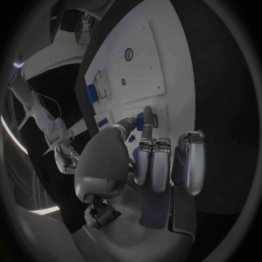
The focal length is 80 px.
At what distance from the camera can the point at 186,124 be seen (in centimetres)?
11.2

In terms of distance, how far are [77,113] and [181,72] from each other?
1.60 meters

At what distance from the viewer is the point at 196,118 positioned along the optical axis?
9.8cm

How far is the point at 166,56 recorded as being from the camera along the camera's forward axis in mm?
88

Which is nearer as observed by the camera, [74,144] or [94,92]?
[94,92]

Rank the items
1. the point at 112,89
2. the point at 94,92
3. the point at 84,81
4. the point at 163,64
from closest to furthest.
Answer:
the point at 163,64
the point at 112,89
the point at 94,92
the point at 84,81

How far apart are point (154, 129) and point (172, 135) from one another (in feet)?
0.12

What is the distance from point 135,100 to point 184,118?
10.1cm

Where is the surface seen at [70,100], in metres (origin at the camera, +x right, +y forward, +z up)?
(-1.145, 1.034, 0.467)

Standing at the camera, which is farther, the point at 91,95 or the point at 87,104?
the point at 87,104

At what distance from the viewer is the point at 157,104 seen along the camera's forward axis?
0.428ft

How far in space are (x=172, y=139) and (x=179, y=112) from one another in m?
0.05

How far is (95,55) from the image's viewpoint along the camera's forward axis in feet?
0.59

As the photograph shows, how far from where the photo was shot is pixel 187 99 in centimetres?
9.6

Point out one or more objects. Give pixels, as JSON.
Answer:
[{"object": "peg", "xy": [139, 120]}]

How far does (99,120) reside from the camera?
0.30m

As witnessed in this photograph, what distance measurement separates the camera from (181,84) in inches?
3.67

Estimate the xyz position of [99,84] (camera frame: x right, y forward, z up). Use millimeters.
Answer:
(-104, 201, 121)
